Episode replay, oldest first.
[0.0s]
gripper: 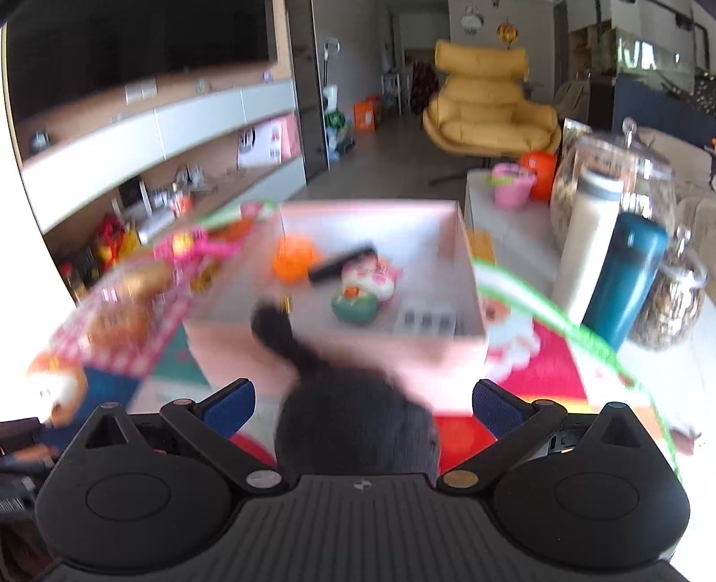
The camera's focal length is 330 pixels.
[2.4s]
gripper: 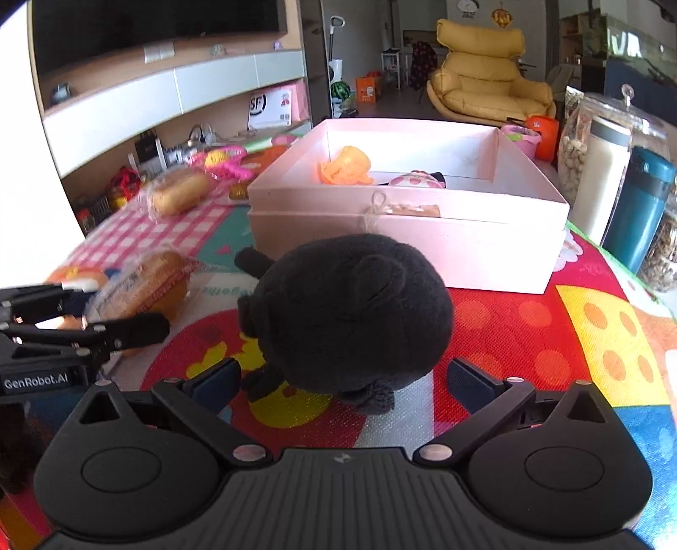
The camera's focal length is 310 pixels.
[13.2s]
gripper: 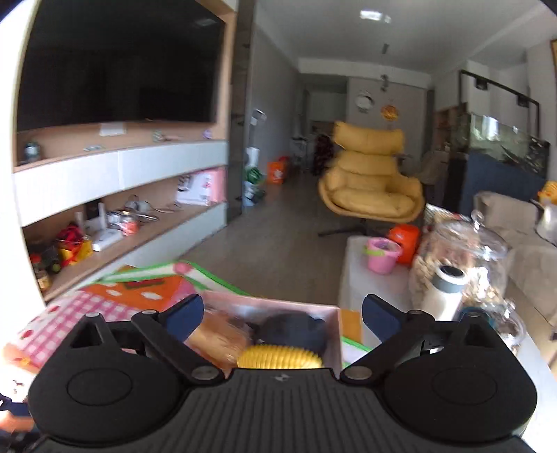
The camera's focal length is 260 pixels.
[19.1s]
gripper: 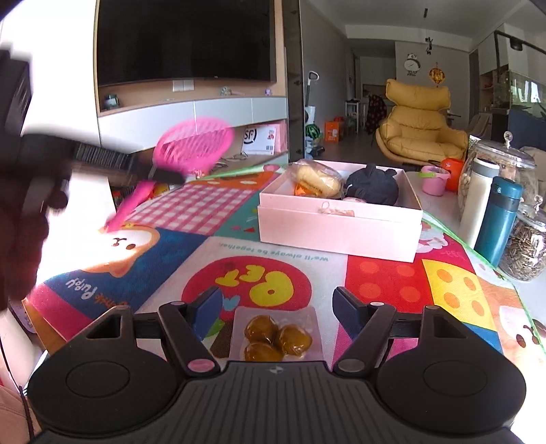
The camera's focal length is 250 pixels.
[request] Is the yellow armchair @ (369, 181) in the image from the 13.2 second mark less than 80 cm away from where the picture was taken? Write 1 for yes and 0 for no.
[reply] 0
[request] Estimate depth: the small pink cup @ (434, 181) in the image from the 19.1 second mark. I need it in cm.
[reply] The small pink cup @ (434, 181) in the image from the 19.1 second mark appears at a camera distance of 77 cm.
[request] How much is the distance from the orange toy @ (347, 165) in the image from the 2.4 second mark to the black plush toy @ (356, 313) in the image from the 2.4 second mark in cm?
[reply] The segment joining the orange toy @ (347, 165) in the image from the 2.4 second mark and the black plush toy @ (356, 313) in the image from the 2.4 second mark has a length of 24 cm.
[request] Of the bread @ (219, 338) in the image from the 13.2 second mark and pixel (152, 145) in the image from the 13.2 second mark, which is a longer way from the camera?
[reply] As for the bread @ (219, 338) in the image from the 13.2 second mark and pixel (152, 145) in the image from the 13.2 second mark, the farther away is pixel (152, 145) in the image from the 13.2 second mark.
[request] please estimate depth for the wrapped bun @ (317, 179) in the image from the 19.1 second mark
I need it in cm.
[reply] The estimated depth of the wrapped bun @ (317, 179) in the image from the 19.1 second mark from the camera is 36 cm.
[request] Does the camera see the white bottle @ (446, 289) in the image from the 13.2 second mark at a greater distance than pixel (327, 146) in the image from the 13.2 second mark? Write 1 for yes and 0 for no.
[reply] 0
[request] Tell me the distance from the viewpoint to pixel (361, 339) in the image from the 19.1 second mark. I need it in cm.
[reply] The camera's distance to pixel (361, 339) in the image from the 19.1 second mark comes out to 7 cm.
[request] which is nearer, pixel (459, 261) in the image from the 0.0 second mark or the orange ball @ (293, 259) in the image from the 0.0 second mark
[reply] Of the orange ball @ (293, 259) in the image from the 0.0 second mark and pixel (459, 261) in the image from the 0.0 second mark, the one nearer the lens is pixel (459, 261) in the image from the 0.0 second mark.
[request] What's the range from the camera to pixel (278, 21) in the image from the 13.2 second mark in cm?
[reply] Pixel (278, 21) in the image from the 13.2 second mark appears at a camera distance of 286 cm.
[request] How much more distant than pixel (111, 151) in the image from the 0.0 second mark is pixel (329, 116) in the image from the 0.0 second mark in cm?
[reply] The front-to-back separation from pixel (111, 151) in the image from the 0.0 second mark back to pixel (329, 116) in the image from the 0.0 second mark is 156 cm.
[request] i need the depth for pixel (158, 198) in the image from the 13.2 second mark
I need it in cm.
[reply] The camera sees pixel (158, 198) in the image from the 13.2 second mark at a depth of 177 cm.
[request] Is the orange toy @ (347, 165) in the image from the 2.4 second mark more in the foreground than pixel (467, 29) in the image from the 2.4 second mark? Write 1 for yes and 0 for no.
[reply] 1
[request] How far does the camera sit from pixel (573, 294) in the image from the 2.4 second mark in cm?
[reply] Pixel (573, 294) in the image from the 2.4 second mark lies at roughly 18 cm from the camera.
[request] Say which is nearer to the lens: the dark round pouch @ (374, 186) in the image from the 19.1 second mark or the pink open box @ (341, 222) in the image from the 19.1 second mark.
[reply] Looking at the dark round pouch @ (374, 186) in the image from the 19.1 second mark and the pink open box @ (341, 222) in the image from the 19.1 second mark, the camera sits closer to the pink open box.
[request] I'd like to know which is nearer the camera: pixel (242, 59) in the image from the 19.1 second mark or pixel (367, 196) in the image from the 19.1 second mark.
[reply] Of pixel (242, 59) in the image from the 19.1 second mark and pixel (367, 196) in the image from the 19.1 second mark, the camera is closer to pixel (367, 196) in the image from the 19.1 second mark.
